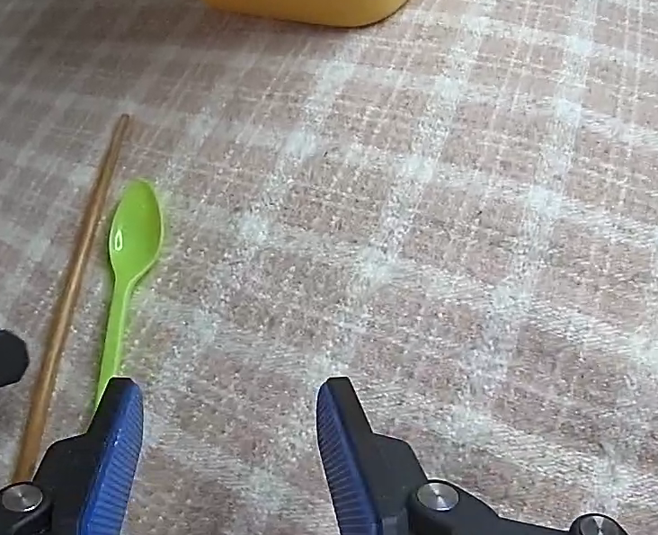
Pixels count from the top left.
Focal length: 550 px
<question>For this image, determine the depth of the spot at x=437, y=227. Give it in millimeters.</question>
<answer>181 millimeters</answer>
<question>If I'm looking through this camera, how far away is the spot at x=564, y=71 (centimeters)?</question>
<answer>19.6 centimeters</answer>
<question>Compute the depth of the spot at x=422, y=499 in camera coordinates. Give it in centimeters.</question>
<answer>8.0 centimeters</answer>
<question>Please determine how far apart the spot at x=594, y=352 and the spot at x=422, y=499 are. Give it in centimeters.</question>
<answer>9.7 centimeters</answer>
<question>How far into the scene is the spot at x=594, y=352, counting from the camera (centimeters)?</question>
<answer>15.1 centimeters</answer>
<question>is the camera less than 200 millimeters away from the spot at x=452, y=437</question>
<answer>yes</answer>
